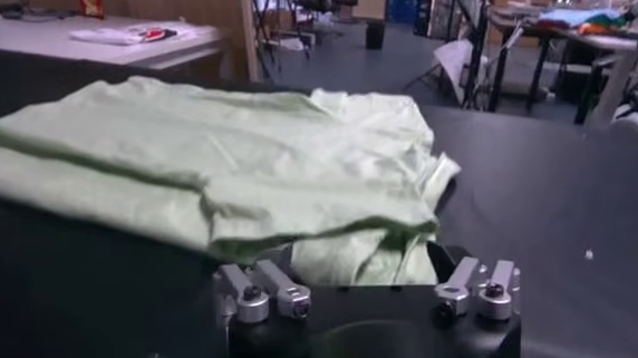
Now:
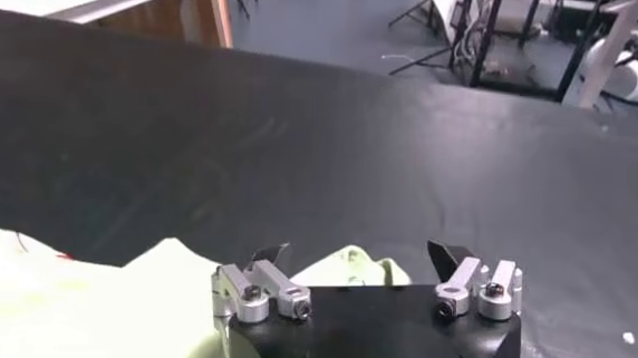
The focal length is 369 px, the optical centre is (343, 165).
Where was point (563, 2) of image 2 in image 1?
[567, 68]
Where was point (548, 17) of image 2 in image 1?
[553, 81]
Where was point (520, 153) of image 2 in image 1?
[509, 149]
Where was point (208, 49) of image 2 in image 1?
[251, 84]
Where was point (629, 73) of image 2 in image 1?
[632, 125]
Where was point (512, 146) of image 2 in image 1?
[503, 145]
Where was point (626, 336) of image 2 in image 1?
[588, 255]
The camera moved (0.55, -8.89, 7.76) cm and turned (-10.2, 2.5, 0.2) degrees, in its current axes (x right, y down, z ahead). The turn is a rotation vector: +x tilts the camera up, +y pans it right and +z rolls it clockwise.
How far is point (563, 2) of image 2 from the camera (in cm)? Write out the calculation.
Match in image 1: (567, 68)
Lens distortion: small
Corrected for the turn = (567, 68) rotated by (10.2, -2.5, -0.2) degrees = (559, -4)
Disparity in y = -4 - 2 = -6 px, too small to triangulate
Estimated depth ≈ 316.7 cm
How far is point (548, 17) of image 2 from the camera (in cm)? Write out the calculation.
Match in image 1: (553, 81)
Lens distortion: small
Corrected for the turn = (553, 81) rotated by (10.2, -2.5, -0.2) degrees = (543, 10)
Disparity in y = 10 - 17 = -7 px, too small to triangulate
Estimated depth ≈ 335.7 cm
